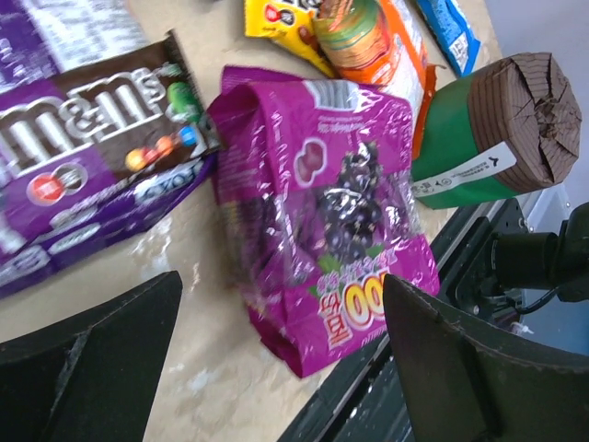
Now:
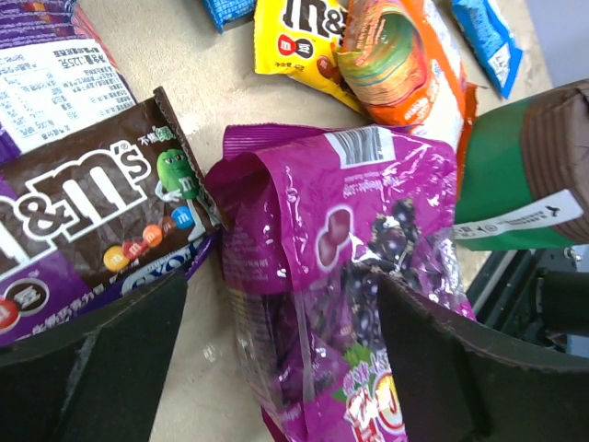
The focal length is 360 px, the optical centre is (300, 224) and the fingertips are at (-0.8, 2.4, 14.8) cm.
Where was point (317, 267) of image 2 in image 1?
[296, 180]
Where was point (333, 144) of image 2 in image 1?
[310, 87]
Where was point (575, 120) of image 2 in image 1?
[509, 84]
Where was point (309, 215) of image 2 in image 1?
[290, 138]
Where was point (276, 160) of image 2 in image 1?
[264, 90]
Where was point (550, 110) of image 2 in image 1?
[491, 77]
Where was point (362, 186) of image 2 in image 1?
[333, 127]
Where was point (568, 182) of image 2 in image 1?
[504, 135]
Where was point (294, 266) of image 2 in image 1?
[277, 176]
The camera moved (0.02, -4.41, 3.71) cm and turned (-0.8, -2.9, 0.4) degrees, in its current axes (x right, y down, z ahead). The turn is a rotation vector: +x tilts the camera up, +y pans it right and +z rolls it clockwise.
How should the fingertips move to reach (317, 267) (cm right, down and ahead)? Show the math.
Same point in image 1: (296, 180)
Lens distortion: small
Without the rotation = (296, 180) rotated by (0.8, 2.9, -0.4) degrees = (314, 175)
Parallax in y = 175 − 267 = -92 px
Pixels from centre = 175 − 224 = -49 px
Depth = (focal length × move down − pixels from centre × move ahead) ÷ parallax = (360 × (-4.41) − (-49) × 3.71) ÷ (-92) = (-1587.6 − (-181.79)) ÷ (-92) = -1405.81 ÷ (-92) = 15.3 cm
Right of the camera = (x − centre x) × depth ÷ focal length = (317 − 300) × 15.3 ÷ 360 = 0.7 cm
Down from the camera = (y − centre y) × depth ÷ focal length = (267 − 224) × 15.3 ÷ 360 = 1.8 cm
From the fingertips = (right, down, depth) − fingertips = (0.7, 1.8, 15.3) − (-0.8, 2.4, 14.8) = (1.5, -0.6, 0.5) cm
Between the fingers? maybe
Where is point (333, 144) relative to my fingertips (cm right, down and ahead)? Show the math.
Same point in image 1: (310, 87)
Lens distortion: small
Without the rotation = (310, 87) rotated by (0.8, 2.9, -0.4) degrees = (327, 81)
Parallax in y = 81 − 144 = -63 px
Pixels from centre = 81 − 224 = -143 px
Depth = (focal length × move down − pixels from centre × move ahead) ÷ parallax = (360 × (-4.41) − (-143) × 3.71) ÷ (-63) = (-1587.6 − (-530.53)) ÷ (-63) = -1057.07 ÷ (-63) = 16.8 cm
Right of the camera = (x − centre x) × depth ÷ focal length = (333 − 300) × 16.8 ÷ 360 = 1.5 cm
Down from the camera = (y − centre y) × depth ÷ focal length = (144 − 224) × 16.8 ÷ 360 = -3.7 cm
From the fingertips = (right, down, depth) − fingertips = (1.5, -3.7, 16.8) − (-0.8, 2.4, 14.8) = (2.3, -6.1, 2.0) cm
Between the fingers? no
